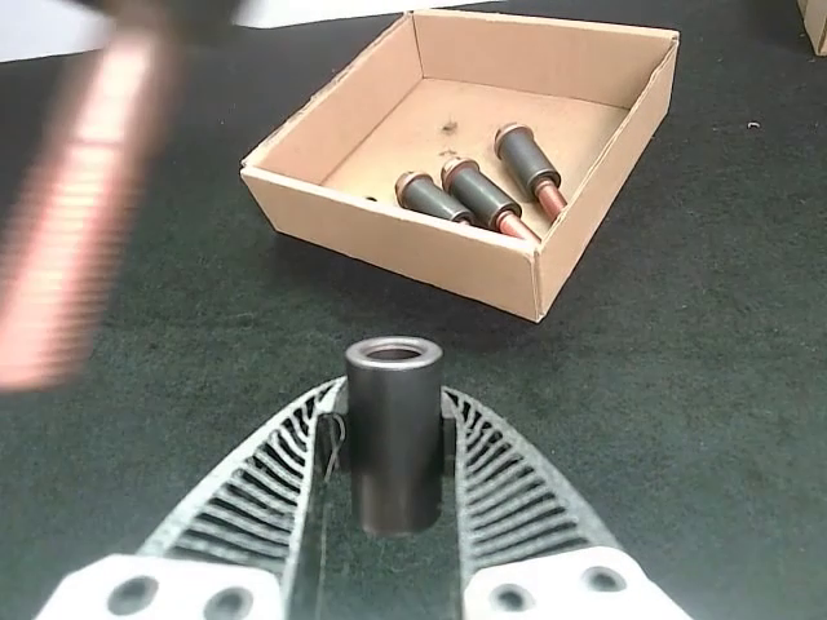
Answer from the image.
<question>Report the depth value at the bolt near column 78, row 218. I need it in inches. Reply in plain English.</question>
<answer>Approximately 14.3in.</answer>
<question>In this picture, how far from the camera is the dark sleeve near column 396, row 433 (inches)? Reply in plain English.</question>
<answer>I'd estimate 4.4in.</answer>
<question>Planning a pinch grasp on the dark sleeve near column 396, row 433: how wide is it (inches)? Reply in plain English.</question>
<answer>Close to 0.7in.</answer>
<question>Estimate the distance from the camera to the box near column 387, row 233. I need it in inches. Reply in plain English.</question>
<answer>About 9.5in from the camera.</answer>
